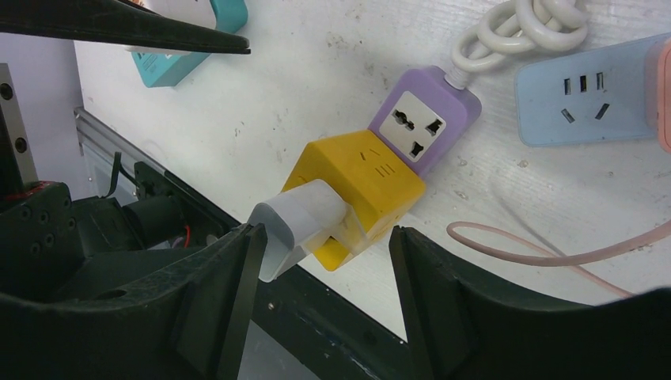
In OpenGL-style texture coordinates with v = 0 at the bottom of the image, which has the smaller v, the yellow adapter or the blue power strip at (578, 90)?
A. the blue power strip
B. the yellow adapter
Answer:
B
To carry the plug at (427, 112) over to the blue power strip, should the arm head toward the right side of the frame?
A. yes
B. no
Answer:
A
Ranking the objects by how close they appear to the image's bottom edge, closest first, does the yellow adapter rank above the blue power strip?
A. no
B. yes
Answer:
B
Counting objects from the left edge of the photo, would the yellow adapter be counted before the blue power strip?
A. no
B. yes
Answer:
B
